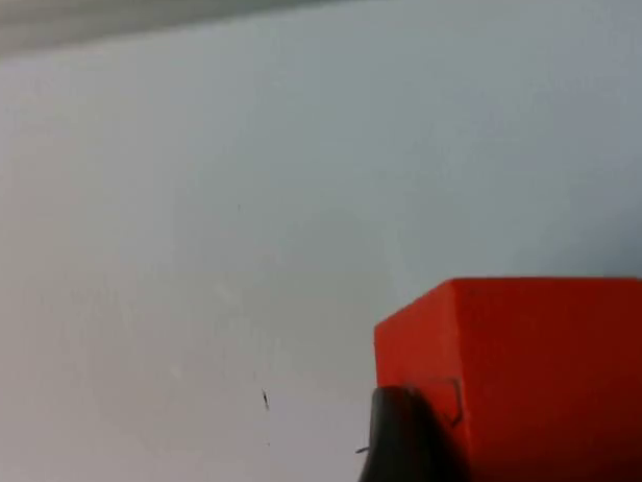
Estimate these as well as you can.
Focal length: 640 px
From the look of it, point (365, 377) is two hundred seven millimetres from the camera.
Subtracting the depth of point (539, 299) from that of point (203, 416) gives ninety-four millimetres.
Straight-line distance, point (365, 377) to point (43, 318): one hundred millimetres.
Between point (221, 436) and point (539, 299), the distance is one hundred twenty-five millimetres.
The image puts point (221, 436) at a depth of one hundred ninety-seven millimetres.
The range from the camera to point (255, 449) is one hundred ninety-eight millimetres.
